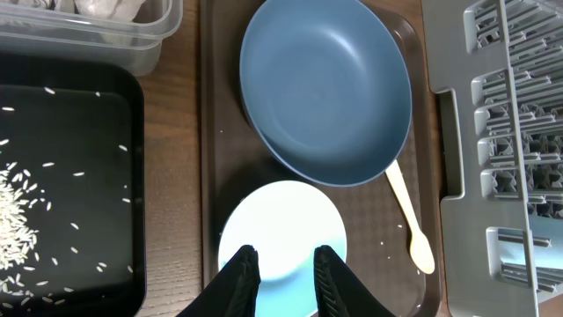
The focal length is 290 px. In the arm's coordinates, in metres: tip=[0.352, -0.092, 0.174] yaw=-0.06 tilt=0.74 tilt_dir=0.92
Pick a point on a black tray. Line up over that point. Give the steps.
Black tray: pixel (67, 128)
Where the gripper would land: (191, 220)
Error right in the picture ~ -0.099 m
Error up in the picture ~ 0.073 m
Picture right, in the arm's axes = (cos(yaw), sin(yaw)) = (cos(-0.06), sin(-0.06)) = (0.998, -0.060)
Picture up, in the arm's axes = (-sin(yaw), cos(yaw)) = (0.060, 0.998)
Move = error right * picture right + error up * picture up = -0.099 * (0.998, -0.060) + 0.073 * (0.060, 0.998) = (-0.094, 0.079) m
New position = tip + move = (0.352, -0.092) + (-0.094, 0.079) = (0.258, -0.013) m
Distance to move = sqrt((-0.094)**2 + 0.079**2) = 0.123 m
Already lined up (within 0.02 m)? 0.123 >= 0.02, so no
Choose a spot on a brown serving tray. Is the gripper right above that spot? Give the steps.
Brown serving tray: pixel (241, 166)
Where the gripper would land: (191, 220)
Error right in the picture ~ 0.044 m
Error up in the picture ~ 0.051 m
Picture right, in the arm's axes = (cos(yaw), sin(yaw)) = (cos(-0.06), sin(-0.06)) = (0.998, -0.060)
Picture up, in the arm's axes = (-sin(yaw), cos(yaw)) = (0.060, 0.998)
Move = error right * picture right + error up * picture up = 0.044 * (0.998, -0.060) + 0.051 * (0.060, 0.998) = (0.047, 0.048) m
New position = tip + move = (0.352, -0.092) + (0.047, 0.048) = (0.399, -0.044) m
Distance to move = sqrt(0.047**2 + 0.048**2) = 0.067 m
Lined up (within 0.02 m)? 0.067 >= 0.02, so no
